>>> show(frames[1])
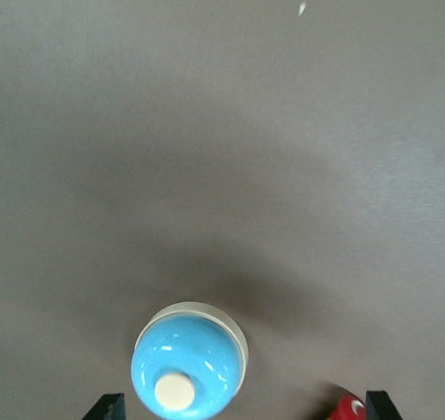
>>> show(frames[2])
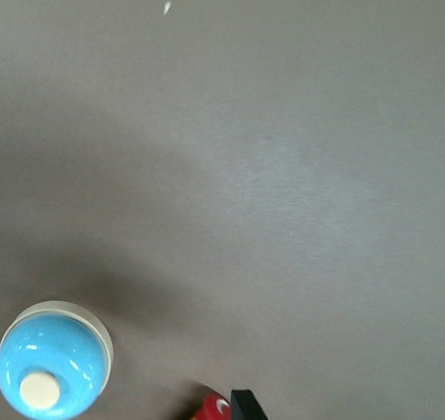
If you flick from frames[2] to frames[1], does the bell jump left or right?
right
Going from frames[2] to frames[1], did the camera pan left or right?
left
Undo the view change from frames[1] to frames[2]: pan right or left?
left
